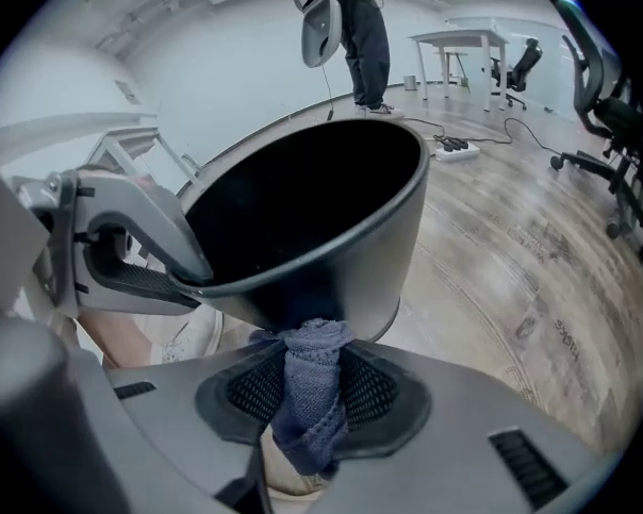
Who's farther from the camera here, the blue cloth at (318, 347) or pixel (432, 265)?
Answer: pixel (432, 265)
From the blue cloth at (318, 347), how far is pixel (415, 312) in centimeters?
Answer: about 23.9 cm
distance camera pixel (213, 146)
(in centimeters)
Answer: about 230.0 cm
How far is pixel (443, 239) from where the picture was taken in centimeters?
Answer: about 30.1 cm
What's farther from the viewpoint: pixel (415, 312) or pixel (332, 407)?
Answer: pixel (415, 312)
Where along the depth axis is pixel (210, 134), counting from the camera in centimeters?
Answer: about 213.8 cm
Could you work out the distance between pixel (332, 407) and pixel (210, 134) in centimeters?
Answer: about 369.4 cm
